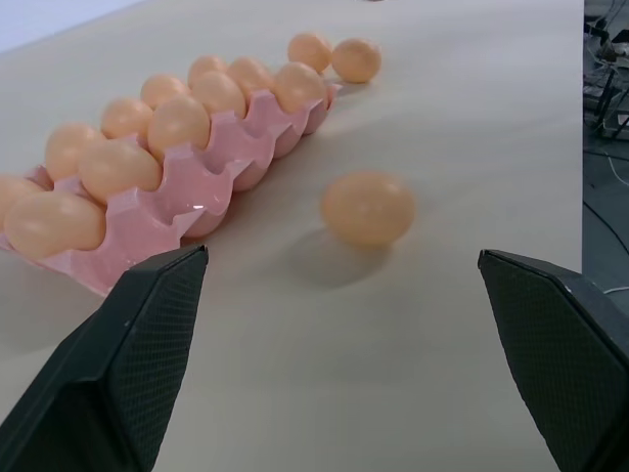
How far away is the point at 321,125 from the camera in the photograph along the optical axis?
0.321 metres

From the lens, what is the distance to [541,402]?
75mm

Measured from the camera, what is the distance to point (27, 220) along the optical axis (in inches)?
7.07

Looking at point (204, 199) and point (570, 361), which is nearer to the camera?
point (570, 361)

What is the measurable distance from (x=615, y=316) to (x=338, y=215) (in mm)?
135

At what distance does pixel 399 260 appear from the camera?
0.662 ft

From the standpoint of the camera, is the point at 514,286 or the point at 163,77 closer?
the point at 514,286

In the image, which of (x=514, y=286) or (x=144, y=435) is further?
(x=514, y=286)

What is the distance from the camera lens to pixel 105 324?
6.3cm

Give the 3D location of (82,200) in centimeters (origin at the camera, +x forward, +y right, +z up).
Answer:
(19.7, -11.4, 1.8)

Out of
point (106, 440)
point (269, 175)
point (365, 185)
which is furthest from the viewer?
point (269, 175)

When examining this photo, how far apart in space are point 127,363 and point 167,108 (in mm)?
211

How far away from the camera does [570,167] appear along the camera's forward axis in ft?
0.815

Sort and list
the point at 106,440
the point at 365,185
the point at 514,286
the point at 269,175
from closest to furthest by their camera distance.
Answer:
the point at 106,440 < the point at 514,286 < the point at 365,185 < the point at 269,175

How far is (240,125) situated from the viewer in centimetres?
25.0

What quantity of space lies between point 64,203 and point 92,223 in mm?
15

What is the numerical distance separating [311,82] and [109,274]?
18.3cm

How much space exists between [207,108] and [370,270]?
0.154 meters

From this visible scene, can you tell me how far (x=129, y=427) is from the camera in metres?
0.062

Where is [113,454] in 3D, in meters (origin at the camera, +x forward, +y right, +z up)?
(0.061, -0.031, -0.033)

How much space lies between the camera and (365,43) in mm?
351

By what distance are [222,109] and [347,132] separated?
0.097 meters

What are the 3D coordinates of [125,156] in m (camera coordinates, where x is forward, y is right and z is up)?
(0.204, -0.096, 0.041)
